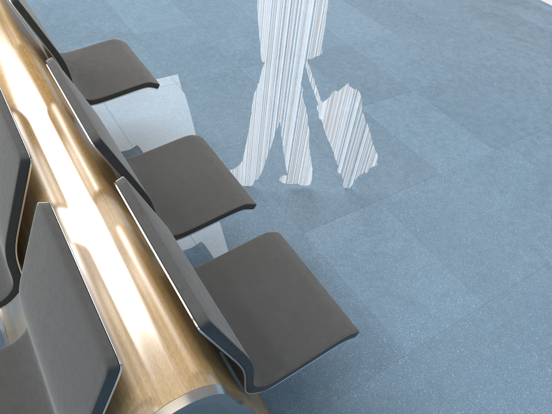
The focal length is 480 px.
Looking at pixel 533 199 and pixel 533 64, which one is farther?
pixel 533 64

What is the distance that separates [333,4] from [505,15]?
1672 mm

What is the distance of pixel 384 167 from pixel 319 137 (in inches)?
17.3

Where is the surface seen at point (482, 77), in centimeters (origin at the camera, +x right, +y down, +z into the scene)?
(157, -98, 364)

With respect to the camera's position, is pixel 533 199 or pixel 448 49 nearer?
pixel 533 199

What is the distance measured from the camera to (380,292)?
84.5 inches

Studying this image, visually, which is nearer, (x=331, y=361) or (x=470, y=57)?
(x=331, y=361)

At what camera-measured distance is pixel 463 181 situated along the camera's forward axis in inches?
108

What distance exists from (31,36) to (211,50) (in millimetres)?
1420

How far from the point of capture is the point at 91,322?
93 cm

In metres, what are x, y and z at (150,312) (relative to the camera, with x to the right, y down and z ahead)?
(-0.28, 0.24, 1.08)

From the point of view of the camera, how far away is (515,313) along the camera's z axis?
2.14 m

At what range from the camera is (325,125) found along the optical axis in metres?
2.30

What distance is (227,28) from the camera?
378 cm

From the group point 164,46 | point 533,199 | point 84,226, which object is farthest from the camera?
point 164,46

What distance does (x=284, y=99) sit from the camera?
7.13 ft

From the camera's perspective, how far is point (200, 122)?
2891mm

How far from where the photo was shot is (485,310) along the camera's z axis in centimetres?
214

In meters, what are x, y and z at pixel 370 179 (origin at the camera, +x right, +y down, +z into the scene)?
(0.53, -0.16, 2.68)

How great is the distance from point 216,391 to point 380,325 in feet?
3.88

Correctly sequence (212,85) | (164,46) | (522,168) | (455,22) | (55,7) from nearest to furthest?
1. (522,168)
2. (212,85)
3. (164,46)
4. (55,7)
5. (455,22)

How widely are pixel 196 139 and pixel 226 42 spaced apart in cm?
176

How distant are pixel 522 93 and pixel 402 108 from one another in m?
1.03
